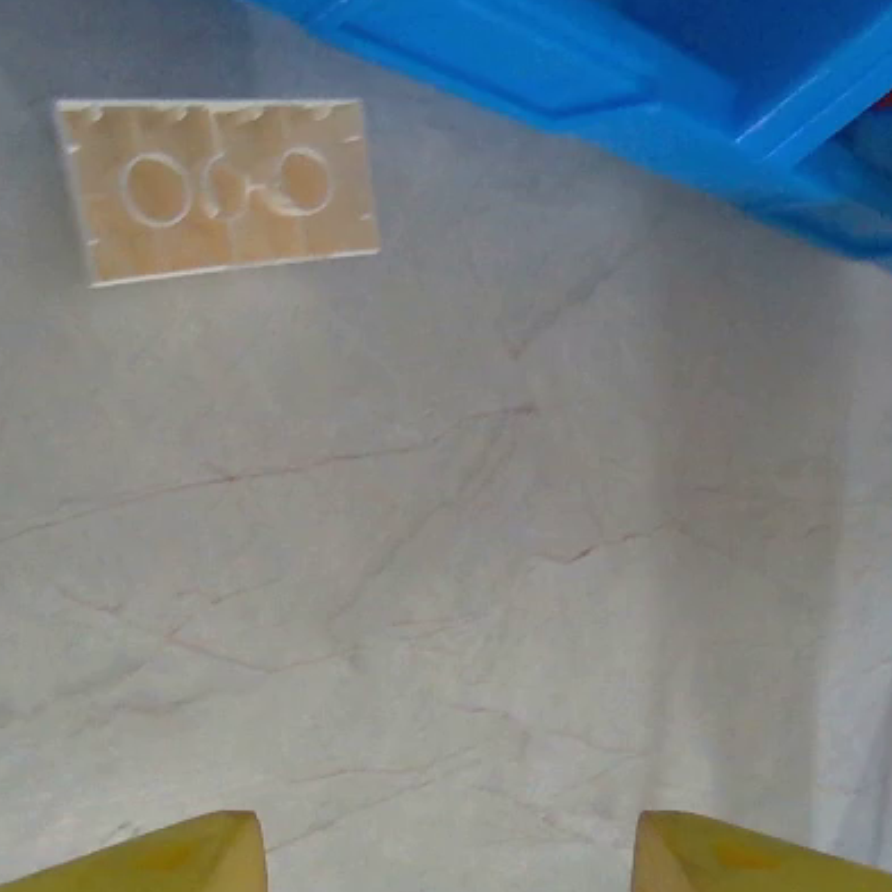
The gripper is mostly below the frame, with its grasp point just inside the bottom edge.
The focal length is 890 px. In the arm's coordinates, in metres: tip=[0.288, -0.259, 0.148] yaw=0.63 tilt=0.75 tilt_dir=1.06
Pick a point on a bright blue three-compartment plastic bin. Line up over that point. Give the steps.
Bright blue three-compartment plastic bin: at (738, 87)
Where the gripper would land: (56, 614)
Error right in the image ≈ 0.145 m
Error up in the image ≈ 0.118 m
Image right, in the arm's axes = (cos(yaw), sin(yaw)) = (cos(0.63), sin(0.63)) = (0.808, 0.589)
Image up, in the arm's axes = (-sin(yaw), cos(yaw)) = (-0.589, 0.808)
Move = error right × image right + error up × image up = 0.145 × (0.808, 0.589) + 0.118 × (-0.589, 0.808) = (0.048, 0.181) m
Goal = tip + move = (0.288, -0.259) + (0.048, 0.181) = (0.336, -0.078) m
Distance to move = √(0.048² + 0.181²) = 0.187 m
Lined up already (within 0.02 m)? 0.187 ≥ 0.02, so no
